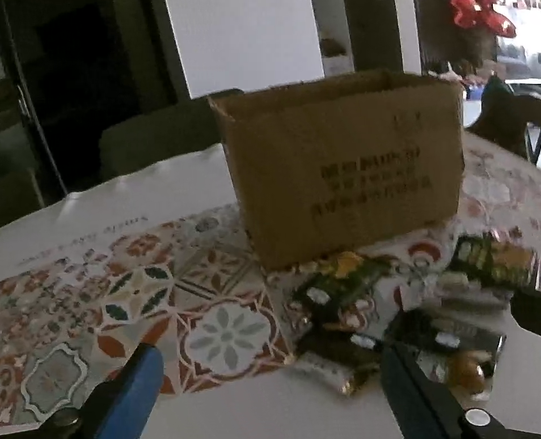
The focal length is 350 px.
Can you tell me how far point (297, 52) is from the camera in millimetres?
1398

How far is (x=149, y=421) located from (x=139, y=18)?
1545mm

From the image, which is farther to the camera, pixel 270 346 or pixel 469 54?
pixel 469 54

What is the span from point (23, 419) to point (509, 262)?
0.462 m

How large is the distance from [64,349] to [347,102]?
0.353 metres

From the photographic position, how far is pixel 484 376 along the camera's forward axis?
18.5cm

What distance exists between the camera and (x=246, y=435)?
19.6cm

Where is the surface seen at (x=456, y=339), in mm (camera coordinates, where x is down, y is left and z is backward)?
(83, -134, -214)

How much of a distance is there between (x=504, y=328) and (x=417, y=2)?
8.768 ft

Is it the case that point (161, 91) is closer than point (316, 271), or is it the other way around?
point (316, 271)

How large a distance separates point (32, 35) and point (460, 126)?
1.714 meters

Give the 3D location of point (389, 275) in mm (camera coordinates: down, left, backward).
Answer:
(49, -109, -304)

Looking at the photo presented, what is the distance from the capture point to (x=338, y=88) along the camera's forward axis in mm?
402

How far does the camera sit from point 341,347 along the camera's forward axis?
0.750ft

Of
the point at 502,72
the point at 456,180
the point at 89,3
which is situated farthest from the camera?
the point at 502,72

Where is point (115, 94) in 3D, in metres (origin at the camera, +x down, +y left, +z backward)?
(-0.599, 0.714, -1.441)

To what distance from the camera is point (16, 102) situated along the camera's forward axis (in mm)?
1244

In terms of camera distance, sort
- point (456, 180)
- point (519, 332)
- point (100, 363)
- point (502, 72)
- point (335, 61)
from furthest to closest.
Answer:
point (335, 61) > point (502, 72) > point (456, 180) > point (100, 363) > point (519, 332)

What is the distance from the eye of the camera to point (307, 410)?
0.205 meters

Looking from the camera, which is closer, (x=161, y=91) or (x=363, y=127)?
(x=363, y=127)

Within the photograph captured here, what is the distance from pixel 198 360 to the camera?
0.259 m

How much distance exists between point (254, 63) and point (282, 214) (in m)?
1.263

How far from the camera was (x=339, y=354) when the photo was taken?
0.225 meters
